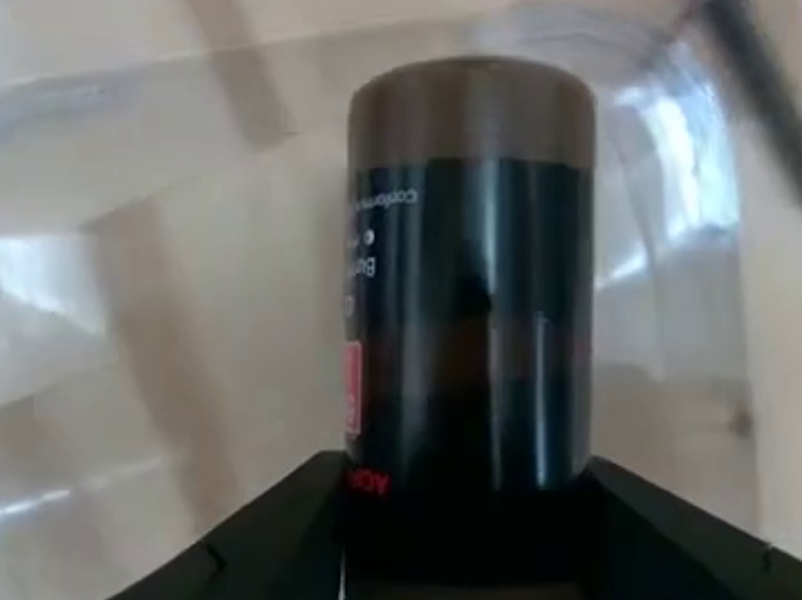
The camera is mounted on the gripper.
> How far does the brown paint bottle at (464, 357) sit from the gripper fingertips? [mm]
28
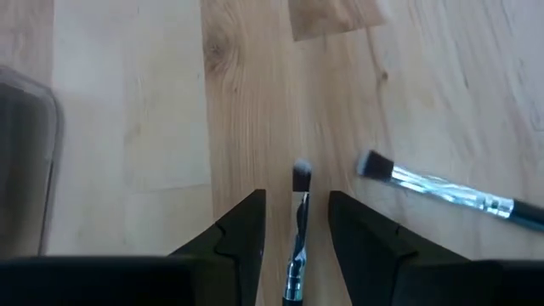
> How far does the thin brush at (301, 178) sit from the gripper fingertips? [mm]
9
